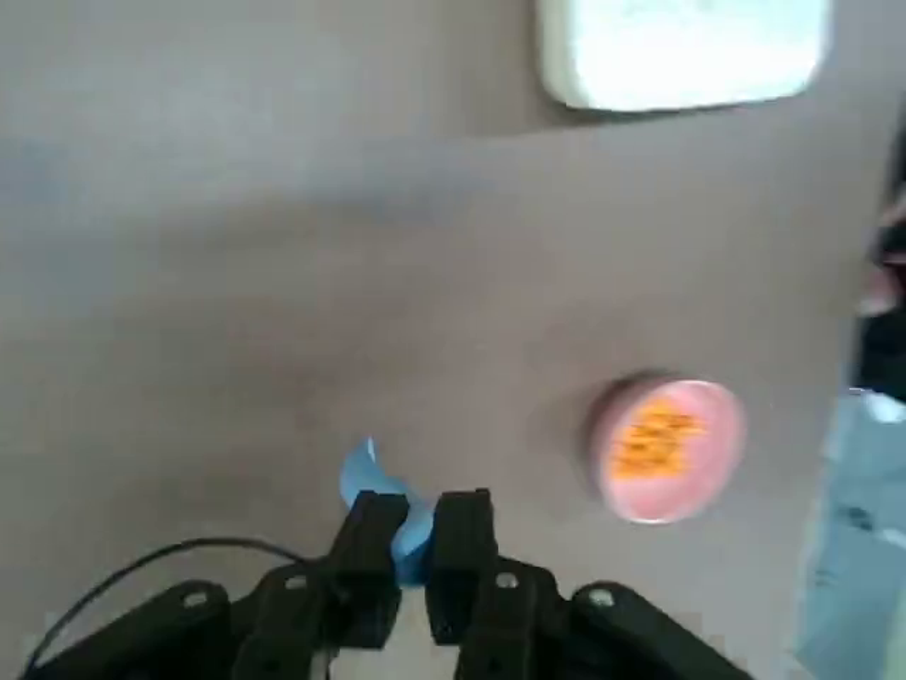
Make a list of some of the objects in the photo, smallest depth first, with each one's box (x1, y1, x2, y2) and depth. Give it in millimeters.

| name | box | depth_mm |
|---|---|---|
| white plastic container | [538, 0, 831, 112] | 325 |
| orange food pieces | [610, 398, 705, 479] | 496 |
| pink bowl | [590, 378, 745, 523] | 497 |

